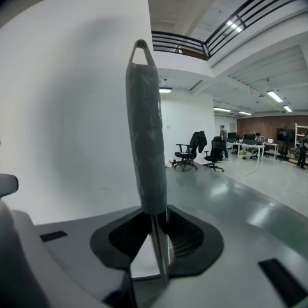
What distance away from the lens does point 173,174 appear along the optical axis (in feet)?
8.216

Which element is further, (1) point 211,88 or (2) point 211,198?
(1) point 211,88

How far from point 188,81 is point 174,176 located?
9.132 ft

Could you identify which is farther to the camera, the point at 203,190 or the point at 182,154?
the point at 182,154

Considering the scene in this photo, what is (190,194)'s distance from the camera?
1548 millimetres

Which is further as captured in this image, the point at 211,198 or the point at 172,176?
the point at 172,176

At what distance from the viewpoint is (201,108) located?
3177 millimetres

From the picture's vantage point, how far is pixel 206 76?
166.7cm

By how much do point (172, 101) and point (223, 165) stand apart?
325.5 centimetres

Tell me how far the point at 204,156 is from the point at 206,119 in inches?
55.60

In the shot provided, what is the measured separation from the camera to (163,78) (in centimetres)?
223.1

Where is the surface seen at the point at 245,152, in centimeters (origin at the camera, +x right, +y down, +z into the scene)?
(517.1, -10.9, 412.9)

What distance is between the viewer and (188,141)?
3256 mm

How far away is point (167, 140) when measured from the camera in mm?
3131

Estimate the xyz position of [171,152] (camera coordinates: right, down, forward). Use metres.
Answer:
(0.585, -0.044, 3.219)

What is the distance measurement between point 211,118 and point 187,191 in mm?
3163

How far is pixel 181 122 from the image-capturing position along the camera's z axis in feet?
10.217
